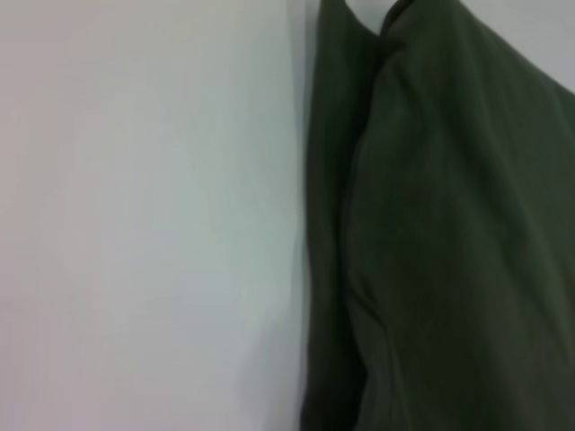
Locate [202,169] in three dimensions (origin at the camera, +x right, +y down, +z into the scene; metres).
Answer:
(-0.031, -0.019, 0.211)

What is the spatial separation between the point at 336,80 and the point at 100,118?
0.108 m

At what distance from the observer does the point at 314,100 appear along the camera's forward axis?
249 millimetres

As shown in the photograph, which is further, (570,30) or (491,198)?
(570,30)

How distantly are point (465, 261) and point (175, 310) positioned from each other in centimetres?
12.3

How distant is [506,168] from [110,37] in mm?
181

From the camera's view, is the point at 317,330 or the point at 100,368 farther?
the point at 317,330

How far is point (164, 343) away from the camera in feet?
0.595

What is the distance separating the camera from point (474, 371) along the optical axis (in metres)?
0.223

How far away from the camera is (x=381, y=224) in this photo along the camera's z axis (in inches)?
8.99

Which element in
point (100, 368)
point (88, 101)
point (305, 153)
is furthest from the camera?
point (305, 153)

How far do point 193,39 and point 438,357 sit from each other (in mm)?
166

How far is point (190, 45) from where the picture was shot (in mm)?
229

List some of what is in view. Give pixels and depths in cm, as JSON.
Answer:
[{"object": "layered shirt", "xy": [440, 233], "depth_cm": 23.2}]

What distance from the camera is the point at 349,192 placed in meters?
0.232

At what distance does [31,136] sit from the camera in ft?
0.601

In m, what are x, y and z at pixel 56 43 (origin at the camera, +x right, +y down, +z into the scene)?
(-0.081, -0.063, 0.199)

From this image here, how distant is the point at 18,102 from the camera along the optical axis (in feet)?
0.607
